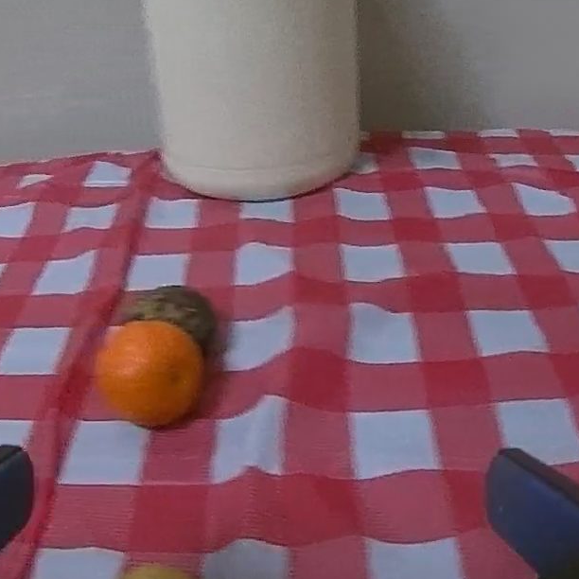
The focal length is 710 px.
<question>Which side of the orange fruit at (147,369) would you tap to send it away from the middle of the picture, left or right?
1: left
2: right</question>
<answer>2</answer>
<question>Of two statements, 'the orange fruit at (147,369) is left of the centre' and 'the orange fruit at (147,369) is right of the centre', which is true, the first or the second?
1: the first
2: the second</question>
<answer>1</answer>
